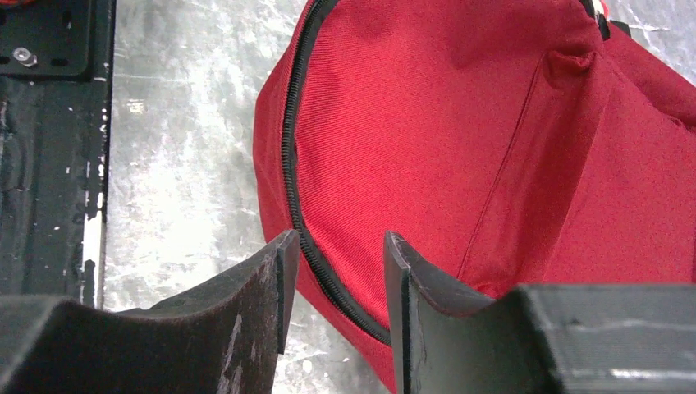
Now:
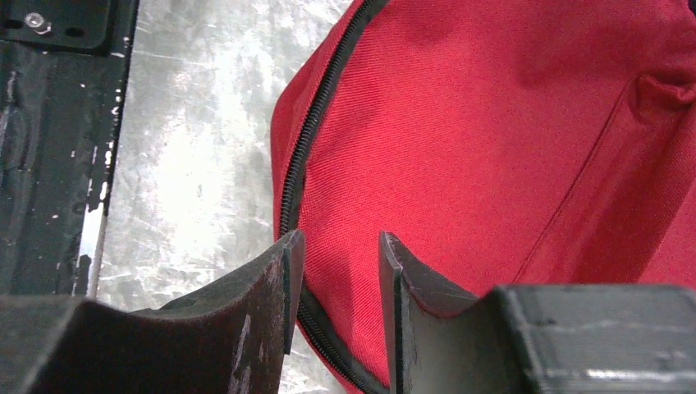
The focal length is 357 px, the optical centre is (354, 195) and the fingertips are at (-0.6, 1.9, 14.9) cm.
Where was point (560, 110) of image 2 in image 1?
[489, 85]
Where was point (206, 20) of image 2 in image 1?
[177, 42]
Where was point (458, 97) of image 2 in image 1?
[404, 82]
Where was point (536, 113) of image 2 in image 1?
[470, 90]
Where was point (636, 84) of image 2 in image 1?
[547, 59]
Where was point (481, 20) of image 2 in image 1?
[414, 13]
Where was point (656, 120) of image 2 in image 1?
[565, 85]
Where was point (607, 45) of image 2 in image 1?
[518, 27]
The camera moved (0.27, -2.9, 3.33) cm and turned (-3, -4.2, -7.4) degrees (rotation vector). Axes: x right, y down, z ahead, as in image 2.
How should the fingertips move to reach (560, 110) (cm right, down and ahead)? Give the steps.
Same point in image 1: (489, 85)
Lens distortion: small
Corrected for the turn = (489, 85) rotated by (3, 4.2, 7.4) degrees = (538, 81)
Disparity in y = 81 - 110 = -29 px
Pixels from centre = 81 - 195 = -114 px
Depth = (focal length * move down - pixels from centre * move ahead) / disparity = (357 * (-2.9) - (-114) * 3.33) / (-29) = (-1035.3 - (-379.62)) / (-29) = -655.68 / (-29) = 22.6 cm
Right of the camera: about 13.2 cm
Down from the camera: about -5.5 cm
Offset = (right, down, depth) - fingertips = (13.2, -5.5, 22.6) - (-0.6, 1.9, 14.9) = (13.8, -7.4, 7.7) cm
Would closing now pinch that exact spot? no
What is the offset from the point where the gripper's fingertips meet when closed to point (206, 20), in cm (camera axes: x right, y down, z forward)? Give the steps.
Same point in image 1: (177, 42)
Lens distortion: small
Corrected for the turn = (177, 42) rotated by (3, 4.2, 7.4) degrees = (226, 5)
Disparity in x = 226 - 206 = 20 px
Pixels from centre = 226 - 354 = -128 px
Depth = (focal length * move right - pixels from centre * move ahead) / disparity = (357 * 0.27 - (-128) * 3.33) / 20 = (96.39 - (-426.24)) / 20 = 522.63 / 20 = 26.1 cm
Right of the camera = (x - centre x) * depth / focal length = (206 - 354) * 26.1 / 357 = -10.8 cm
Down from the camera = (y - centre y) * depth / focal length = (20 - 195) * 26.1 / 357 = -12.8 cm
Offset = (right, down, depth) - fingertips = (-10.8, -12.8, 26.1) - (-0.6, 1.9, 14.9) = (-10.2, -14.7, 11.2) cm
Would closing now pinch that exact spot? no
